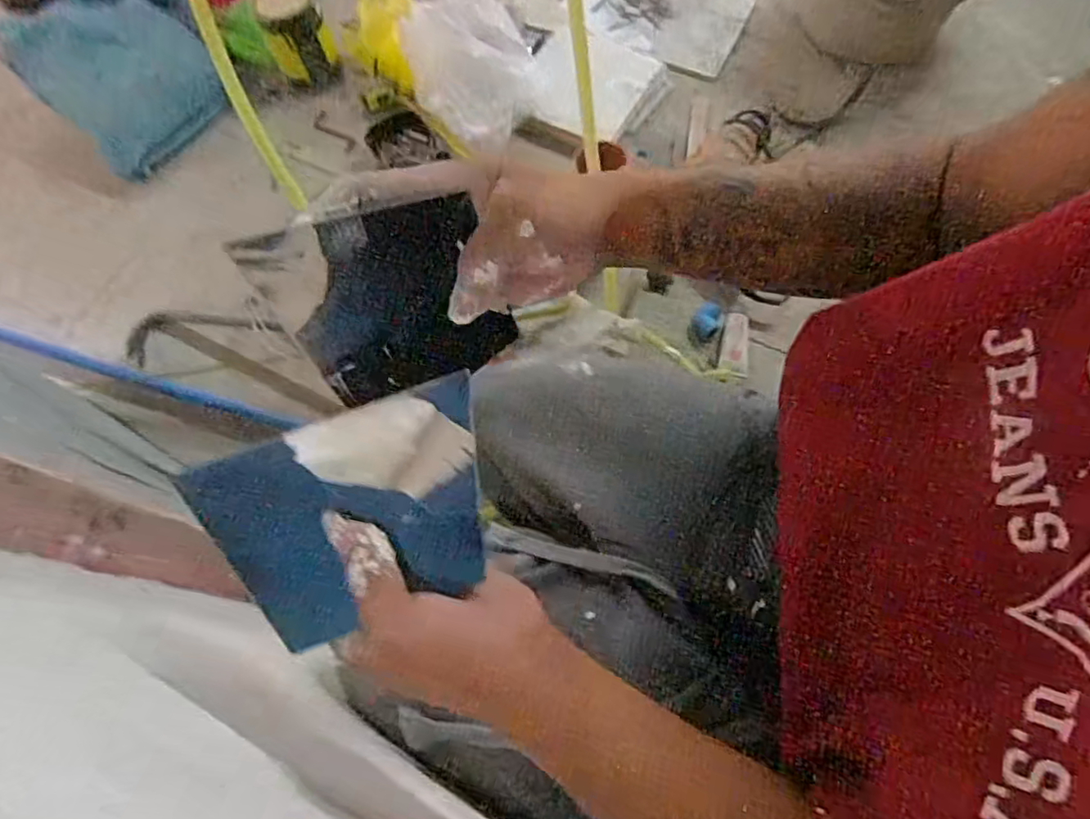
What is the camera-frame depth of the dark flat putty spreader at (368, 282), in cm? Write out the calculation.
Edges: (226, 252), (473, 178)
Actual size across the view ≈ 11.9 cm
Size in the image = sqrt((473 - 226)^2 + (252 - 178)^2) = 258 px
Focal length ≈ 630 px
Distance = focal length * actual size / size in the image = 630 * 11.9 / 258 = 29.1 cm
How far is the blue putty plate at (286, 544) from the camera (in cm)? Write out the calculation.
Edges: (177, 490), (470, 387)
Actual size across the view ≈ 14.3 cm
Size in the image = sqrt((470 - 177)^2 + (490 - 387)^2) = 311 px
Distance = focal length * actual size / size in the image = 630 * 14.3 / 311 = 29.0 cm
